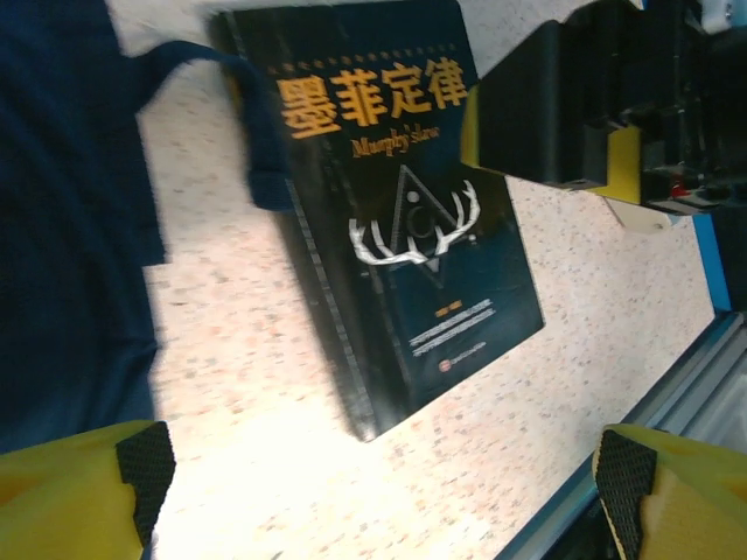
If a tool must reach the strap located at (251, 117) from the side facing the book located at (397, 211), is that left or right, from the camera's view?

Right

If you numbered the strap located at (251, 117) and the book located at (397, 211) from right to left, which would get number 1: the book located at (397, 211) or the strap located at (251, 117)?

The book

